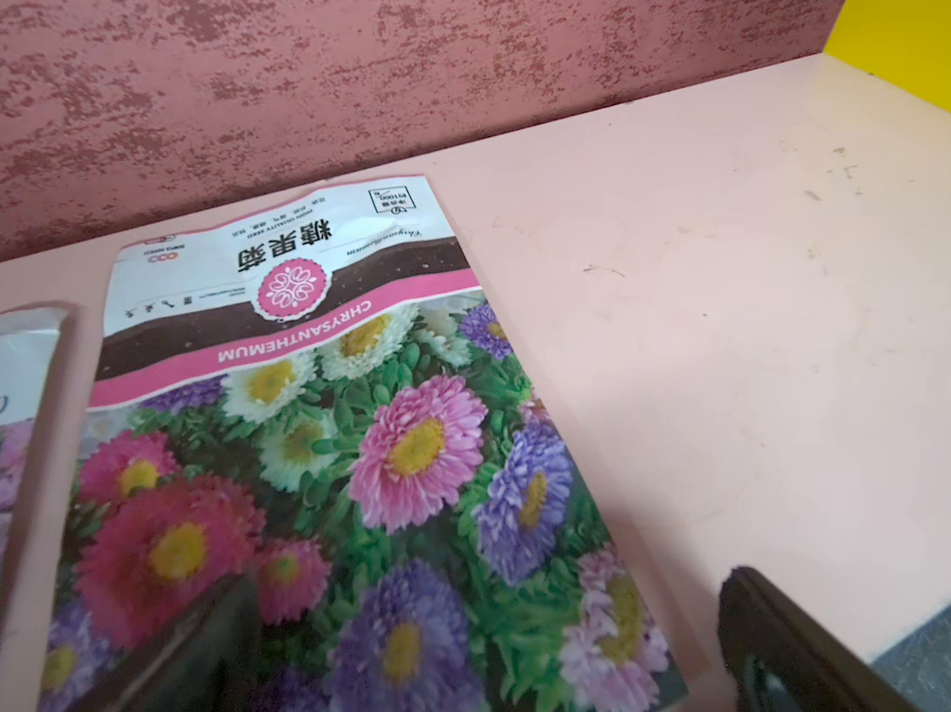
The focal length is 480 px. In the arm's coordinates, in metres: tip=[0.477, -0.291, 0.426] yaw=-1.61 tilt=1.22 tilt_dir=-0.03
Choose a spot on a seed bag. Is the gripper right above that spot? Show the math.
Seed bag: at (368, 475)
Spot straight below the gripper: (486, 597)
Offset right in the image ≈ -0.027 m
Offset up in the image ≈ 0.025 m
Image right, in the arm's axes = (cos(yaw), sin(yaw)) = (cos(-1.61), sin(-1.61)) = (-0.039, -0.999)
Image up, in the arm's axes = (-sin(yaw), cos(yaw)) = (0.999, -0.039)
Move = offset right × image right + offset up × image up = -0.027 × (-0.039, -0.999) + 0.025 × (0.999, -0.039) = (0.026, 0.026) m
Target = tip + move = (0.477, -0.291) + (0.026, 0.026) = (0.503, -0.265) m
Distance to move = √(0.026² + 0.026²) = 0.037 m
Lined up (within 0.02 m)? 0.037 ≥ 0.02, so no
